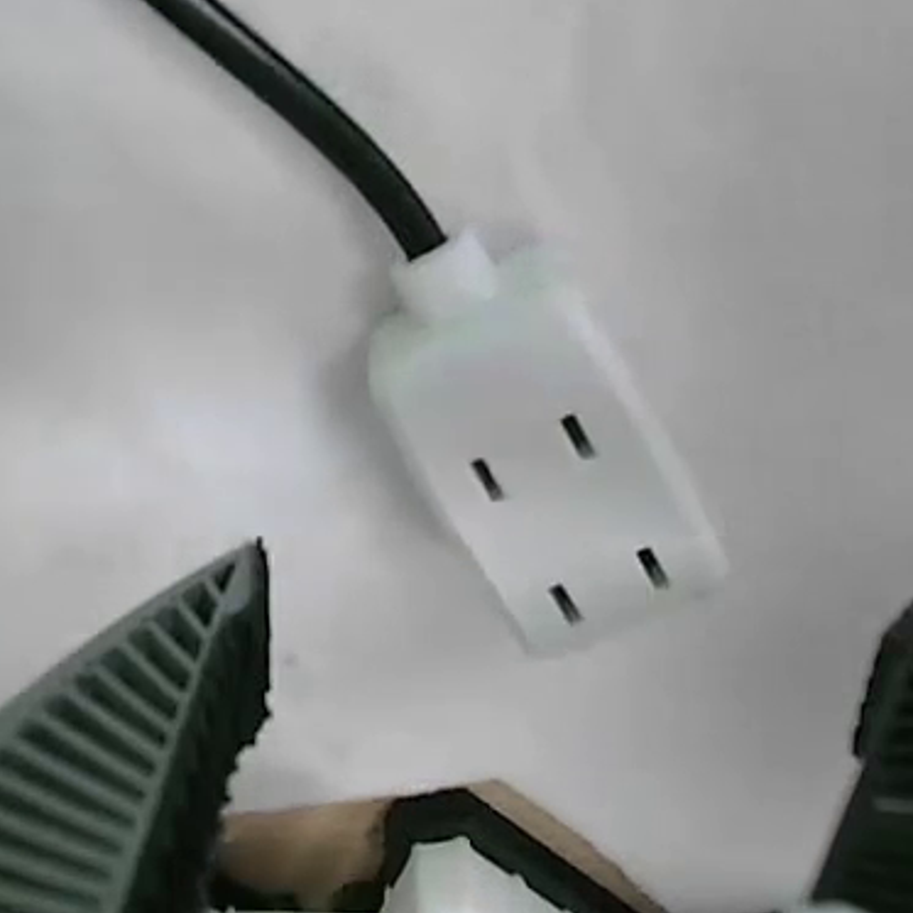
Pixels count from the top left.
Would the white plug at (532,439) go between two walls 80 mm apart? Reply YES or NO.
YES
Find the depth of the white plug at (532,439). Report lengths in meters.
It's about 0.146 m away.
